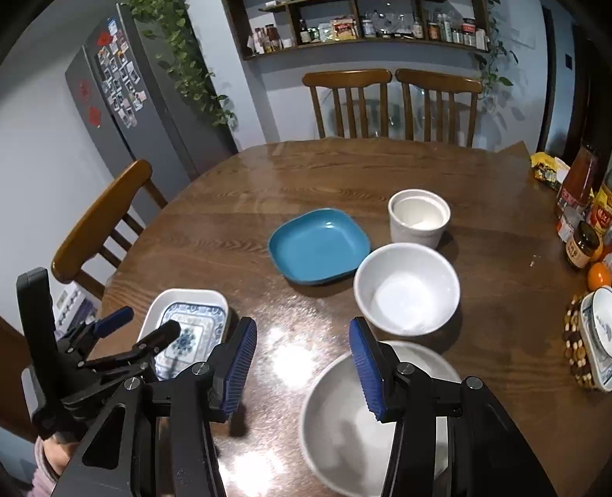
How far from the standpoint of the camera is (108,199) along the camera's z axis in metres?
0.495

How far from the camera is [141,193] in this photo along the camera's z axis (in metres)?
1.395

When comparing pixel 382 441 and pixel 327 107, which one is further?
pixel 327 107

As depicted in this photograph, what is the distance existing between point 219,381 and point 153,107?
130.8 cm

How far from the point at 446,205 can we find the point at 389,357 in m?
0.271

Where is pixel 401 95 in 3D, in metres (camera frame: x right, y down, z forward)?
(0.507, -0.826, 1.029)

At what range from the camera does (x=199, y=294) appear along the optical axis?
0.310m

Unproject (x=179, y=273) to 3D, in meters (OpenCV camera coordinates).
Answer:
(-0.224, 0.043, 0.386)

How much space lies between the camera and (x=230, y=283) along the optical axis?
0.346 metres

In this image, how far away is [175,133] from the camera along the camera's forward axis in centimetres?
103.8

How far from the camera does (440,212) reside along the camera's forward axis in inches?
11.26

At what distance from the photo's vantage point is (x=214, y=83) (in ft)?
3.700

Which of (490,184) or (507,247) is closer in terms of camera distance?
(507,247)

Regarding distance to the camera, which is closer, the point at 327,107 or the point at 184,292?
the point at 184,292

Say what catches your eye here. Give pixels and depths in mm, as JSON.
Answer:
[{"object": "big white bowl", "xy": [345, 422], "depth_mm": 181}, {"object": "blue plate", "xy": [320, 245], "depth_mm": 356}]

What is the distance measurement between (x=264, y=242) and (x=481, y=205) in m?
0.400

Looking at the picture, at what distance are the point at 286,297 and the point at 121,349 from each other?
1.008 feet

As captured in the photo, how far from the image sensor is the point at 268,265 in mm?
356
